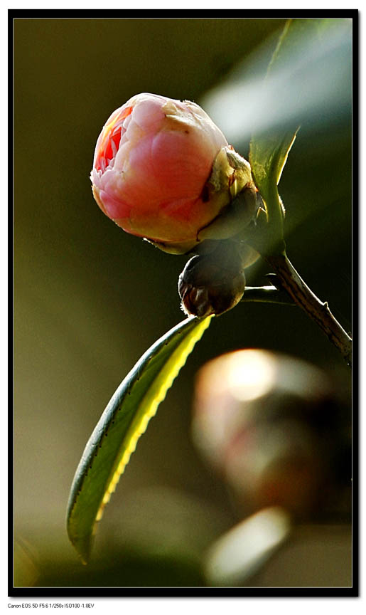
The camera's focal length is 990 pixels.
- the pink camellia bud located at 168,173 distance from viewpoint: 20.2cm
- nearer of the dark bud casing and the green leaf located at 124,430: The dark bud casing
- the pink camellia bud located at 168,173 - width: 3.5cm
